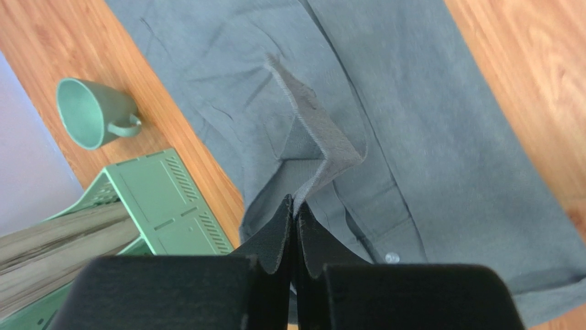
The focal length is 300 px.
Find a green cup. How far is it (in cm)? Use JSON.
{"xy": [84, 118], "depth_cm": 39.1}
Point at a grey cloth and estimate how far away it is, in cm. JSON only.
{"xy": [444, 200], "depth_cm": 23.3}
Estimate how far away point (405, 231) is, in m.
0.253
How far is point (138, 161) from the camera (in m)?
0.336
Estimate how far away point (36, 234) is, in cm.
33.3
